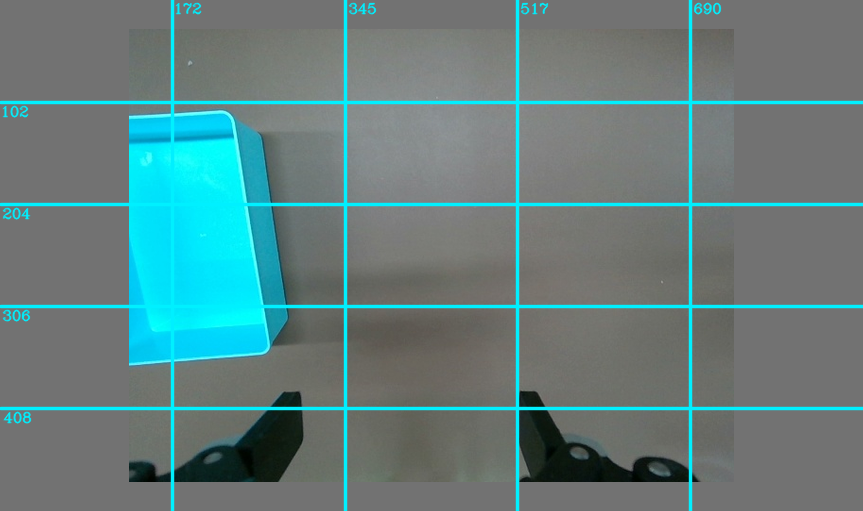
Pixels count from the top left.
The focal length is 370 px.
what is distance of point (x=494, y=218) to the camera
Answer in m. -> 0.578
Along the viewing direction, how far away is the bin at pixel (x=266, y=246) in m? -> 0.524
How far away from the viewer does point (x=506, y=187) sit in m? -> 0.569
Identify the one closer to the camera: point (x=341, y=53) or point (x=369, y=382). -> point (x=341, y=53)
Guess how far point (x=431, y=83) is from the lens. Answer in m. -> 0.535
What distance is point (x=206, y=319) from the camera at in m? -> 0.596
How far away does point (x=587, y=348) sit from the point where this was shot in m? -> 0.628
